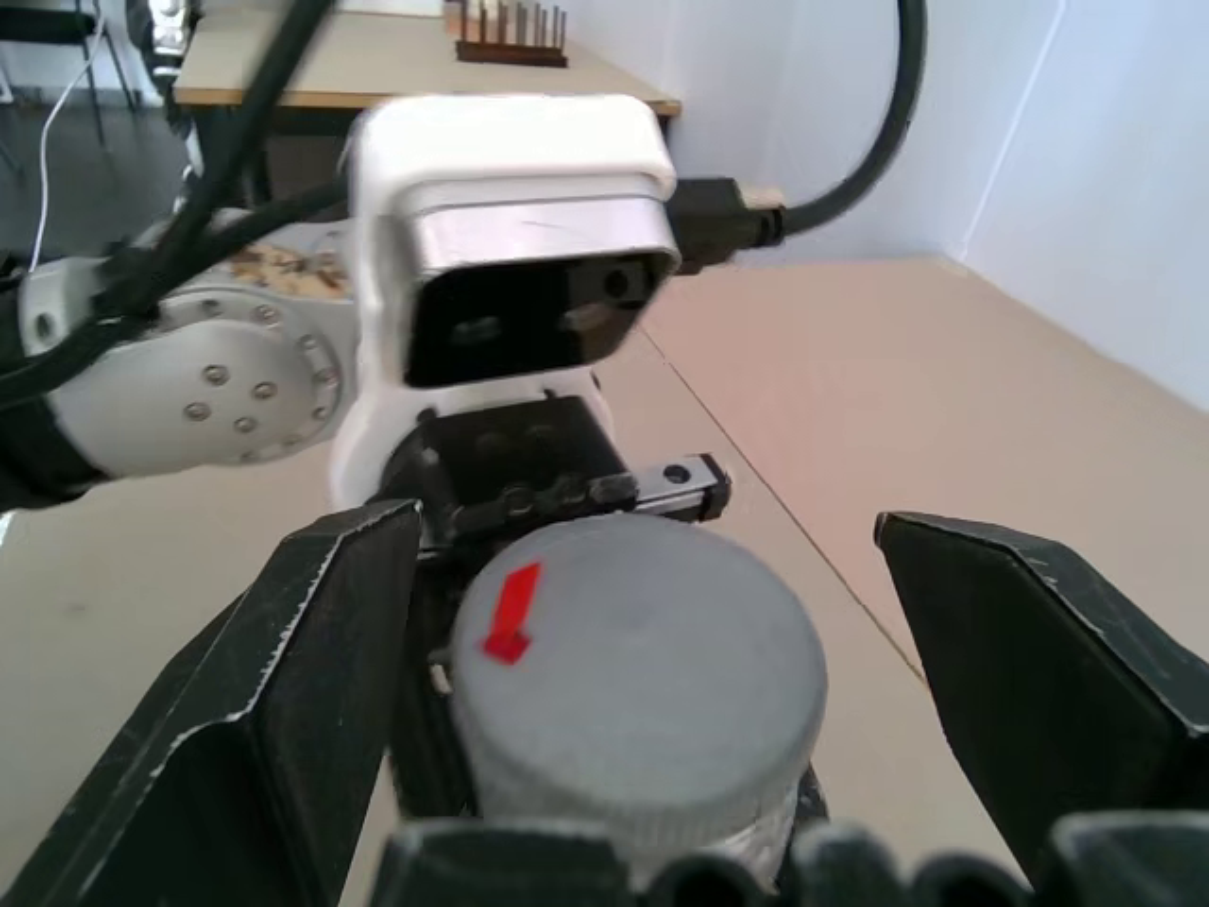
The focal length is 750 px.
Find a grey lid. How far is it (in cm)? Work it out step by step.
Position in the image: (656, 713)
Endpoints: (454, 645), (821, 713)
Span in the image = sqrt((821 - 454)^2 + (713 - 645)^2) = 373 px
True span ≈ 4.4 cm
Depth = focal length * true span / span in the image = 750 * 4.4 / 373 = 8.8 cm
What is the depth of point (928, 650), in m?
0.091
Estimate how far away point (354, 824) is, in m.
0.075
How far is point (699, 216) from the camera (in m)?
0.131
